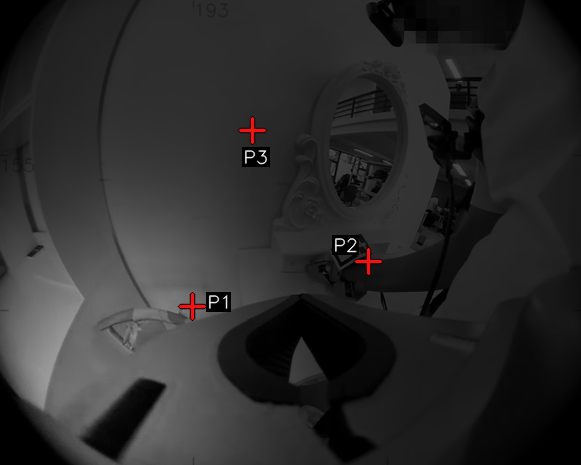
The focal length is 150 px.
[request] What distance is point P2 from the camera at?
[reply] 33.3 centimeters.
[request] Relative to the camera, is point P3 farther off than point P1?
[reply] No.
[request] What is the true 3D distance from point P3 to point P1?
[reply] 84.1 centimeters.
